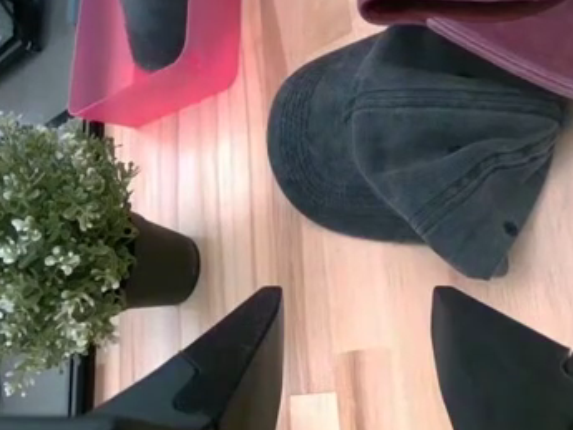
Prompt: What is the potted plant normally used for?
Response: It is normally used as decoration.

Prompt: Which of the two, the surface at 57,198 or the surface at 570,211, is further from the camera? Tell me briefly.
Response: The more distant is the surface at 57,198.

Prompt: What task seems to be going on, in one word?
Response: Grasping

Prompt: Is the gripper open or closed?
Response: It is open.

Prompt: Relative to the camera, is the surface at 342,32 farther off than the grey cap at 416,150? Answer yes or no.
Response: yes

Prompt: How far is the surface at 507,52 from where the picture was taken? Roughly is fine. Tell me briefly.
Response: Close to 269 mm.

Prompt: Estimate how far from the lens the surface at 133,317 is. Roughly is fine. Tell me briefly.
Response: The surface at 133,317 sits about 529 mm away.

